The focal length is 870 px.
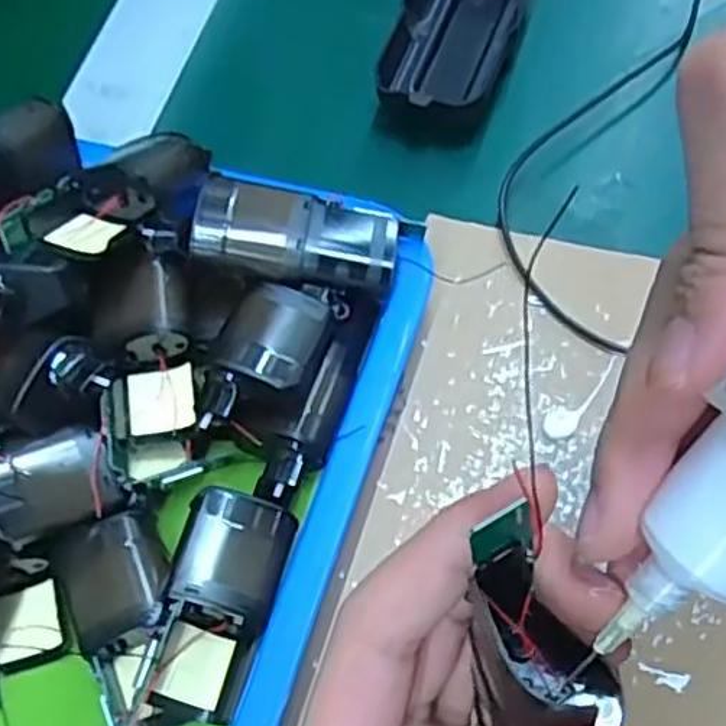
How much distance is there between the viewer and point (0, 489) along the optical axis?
300 mm

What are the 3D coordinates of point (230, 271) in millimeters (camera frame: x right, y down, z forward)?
(-49, -33, 340)

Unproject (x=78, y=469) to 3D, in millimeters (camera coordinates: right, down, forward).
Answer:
(-99, 38, 309)

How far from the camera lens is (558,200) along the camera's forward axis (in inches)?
15.39

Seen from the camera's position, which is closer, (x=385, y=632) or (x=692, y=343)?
(x=692, y=343)

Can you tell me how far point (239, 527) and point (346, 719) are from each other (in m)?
0.152

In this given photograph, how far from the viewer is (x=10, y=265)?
1.025ft

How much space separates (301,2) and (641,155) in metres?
0.195

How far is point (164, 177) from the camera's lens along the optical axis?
36.5 cm

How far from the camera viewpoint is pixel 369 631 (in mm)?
156

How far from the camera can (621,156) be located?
40.3cm

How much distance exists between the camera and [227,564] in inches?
11.57

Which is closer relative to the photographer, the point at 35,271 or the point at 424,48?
the point at 35,271

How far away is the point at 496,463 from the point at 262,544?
9.6 centimetres

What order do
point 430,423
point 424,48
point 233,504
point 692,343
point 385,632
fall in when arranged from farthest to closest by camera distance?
point 424,48, point 430,423, point 233,504, point 385,632, point 692,343

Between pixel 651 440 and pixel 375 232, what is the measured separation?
22.0 cm

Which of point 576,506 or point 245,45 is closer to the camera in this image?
point 576,506

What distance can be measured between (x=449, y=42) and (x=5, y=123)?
0.211 meters

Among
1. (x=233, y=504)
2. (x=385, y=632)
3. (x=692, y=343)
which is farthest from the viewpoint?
(x=233, y=504)

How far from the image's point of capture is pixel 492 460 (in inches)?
13.20

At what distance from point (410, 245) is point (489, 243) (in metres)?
0.051

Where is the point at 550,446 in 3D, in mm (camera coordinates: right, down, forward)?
(73, 33, 334)

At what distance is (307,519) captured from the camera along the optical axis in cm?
31.7
